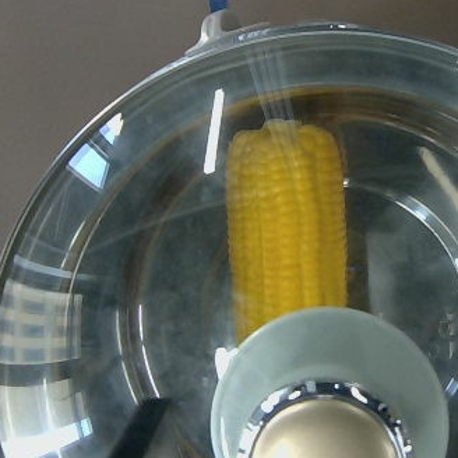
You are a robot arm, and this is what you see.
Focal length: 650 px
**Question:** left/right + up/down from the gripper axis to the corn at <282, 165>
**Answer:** left by 2.7 cm / up by 5.1 cm

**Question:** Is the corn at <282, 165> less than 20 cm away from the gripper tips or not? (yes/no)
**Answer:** yes

